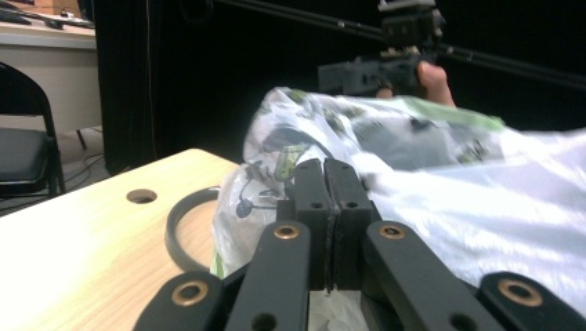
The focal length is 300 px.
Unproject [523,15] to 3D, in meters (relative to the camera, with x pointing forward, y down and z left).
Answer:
(0.964, -0.487, -0.743)

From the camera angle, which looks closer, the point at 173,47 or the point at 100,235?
the point at 100,235

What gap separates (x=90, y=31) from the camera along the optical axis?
59.66 inches

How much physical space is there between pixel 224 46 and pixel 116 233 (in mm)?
1174

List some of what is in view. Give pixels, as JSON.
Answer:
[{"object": "bag", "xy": [449, 179]}]

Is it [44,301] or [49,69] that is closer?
[44,301]

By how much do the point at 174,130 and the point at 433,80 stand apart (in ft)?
5.145

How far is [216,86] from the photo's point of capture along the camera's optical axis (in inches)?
58.48

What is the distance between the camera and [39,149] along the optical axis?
100.9 centimetres

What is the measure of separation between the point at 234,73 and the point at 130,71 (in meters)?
0.470

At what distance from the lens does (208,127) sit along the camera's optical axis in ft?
5.175

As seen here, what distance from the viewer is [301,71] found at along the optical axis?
1.290m

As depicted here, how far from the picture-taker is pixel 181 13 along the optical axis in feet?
4.627

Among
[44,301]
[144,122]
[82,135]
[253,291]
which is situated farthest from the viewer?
[82,135]

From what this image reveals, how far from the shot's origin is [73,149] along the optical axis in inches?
73.94

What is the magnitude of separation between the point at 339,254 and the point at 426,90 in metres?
0.286

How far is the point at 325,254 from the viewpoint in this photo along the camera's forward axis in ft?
0.265

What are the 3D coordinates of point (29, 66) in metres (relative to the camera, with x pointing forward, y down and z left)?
(1.283, -0.427, 1.137)
